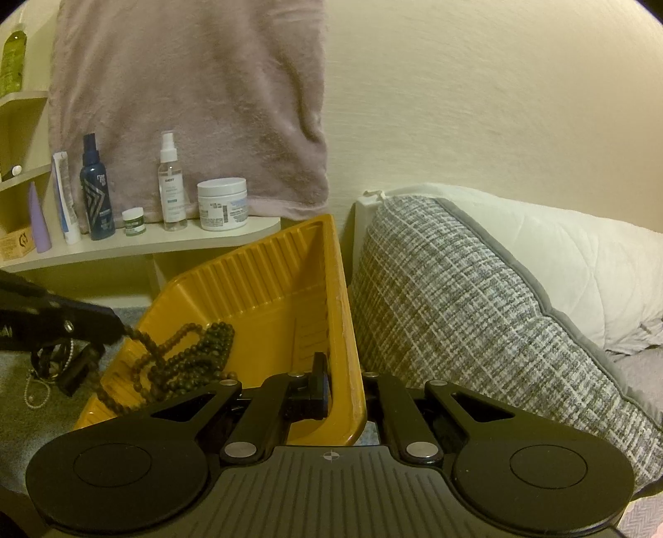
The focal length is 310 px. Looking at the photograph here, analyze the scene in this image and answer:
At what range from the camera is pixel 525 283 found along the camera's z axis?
0.683 feet

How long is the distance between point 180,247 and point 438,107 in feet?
1.44

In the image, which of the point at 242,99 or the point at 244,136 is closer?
the point at 242,99

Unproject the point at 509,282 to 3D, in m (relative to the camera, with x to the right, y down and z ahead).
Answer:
(0.135, -0.002, 0.210)

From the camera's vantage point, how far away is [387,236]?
0.984ft

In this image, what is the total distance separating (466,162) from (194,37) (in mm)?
473

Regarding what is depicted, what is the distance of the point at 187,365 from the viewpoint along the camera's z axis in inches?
8.75

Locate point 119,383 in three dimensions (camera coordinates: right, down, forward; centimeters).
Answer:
(-15.3, 7.0, 17.3)

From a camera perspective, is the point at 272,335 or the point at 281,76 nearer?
the point at 272,335

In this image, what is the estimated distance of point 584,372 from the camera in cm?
14.1

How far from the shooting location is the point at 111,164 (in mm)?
329

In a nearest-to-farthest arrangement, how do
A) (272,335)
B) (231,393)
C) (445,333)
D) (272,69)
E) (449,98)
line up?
(231,393)
(445,333)
(272,335)
(272,69)
(449,98)

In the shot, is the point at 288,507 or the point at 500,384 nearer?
the point at 288,507

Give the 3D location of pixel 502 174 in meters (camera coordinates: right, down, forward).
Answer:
(0.320, -0.211, 0.496)

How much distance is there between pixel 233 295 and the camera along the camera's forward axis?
0.34 meters

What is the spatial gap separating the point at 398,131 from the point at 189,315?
39.9cm

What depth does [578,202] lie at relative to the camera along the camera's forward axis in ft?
1.82

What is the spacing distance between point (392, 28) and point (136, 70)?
37.7 centimetres

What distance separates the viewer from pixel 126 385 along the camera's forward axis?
0.589ft

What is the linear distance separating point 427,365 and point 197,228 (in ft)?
1.03

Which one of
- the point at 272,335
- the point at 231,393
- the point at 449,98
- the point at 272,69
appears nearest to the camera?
the point at 231,393

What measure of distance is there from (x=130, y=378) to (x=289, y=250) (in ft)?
0.66

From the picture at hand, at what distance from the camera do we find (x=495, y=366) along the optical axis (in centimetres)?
17.9
